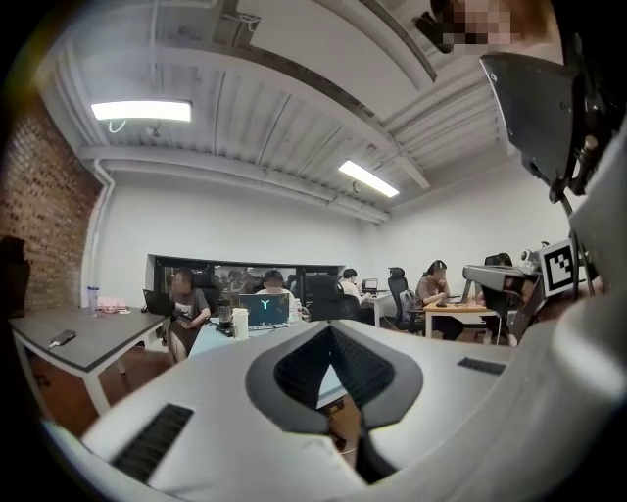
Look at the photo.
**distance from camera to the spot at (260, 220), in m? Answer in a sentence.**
The spot at (260, 220) lies at roughly 2.33 m from the camera.

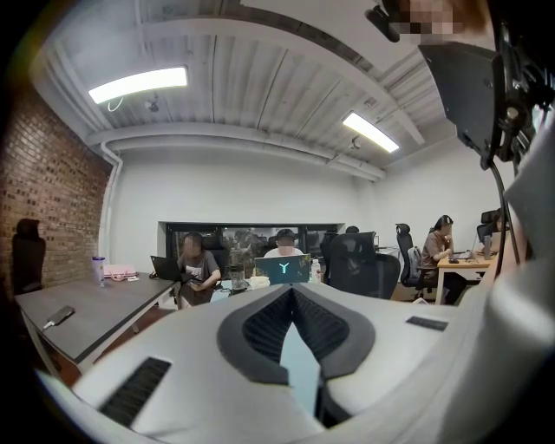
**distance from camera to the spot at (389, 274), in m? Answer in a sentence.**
The spot at (389, 274) lies at roughly 0.49 m from the camera.

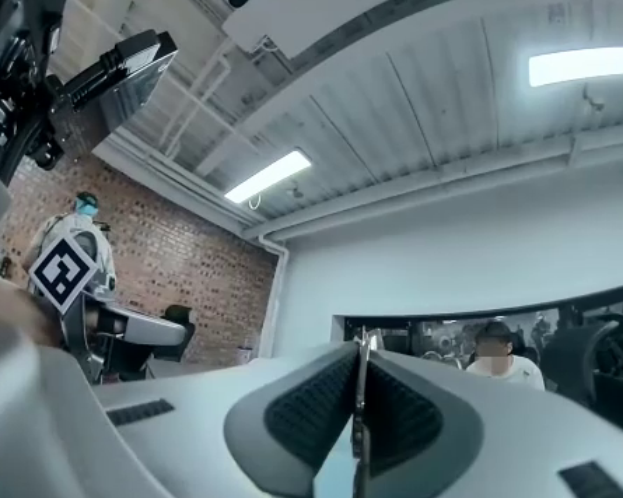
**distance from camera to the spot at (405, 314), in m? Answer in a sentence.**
The spot at (405, 314) lies at roughly 1.96 m from the camera.

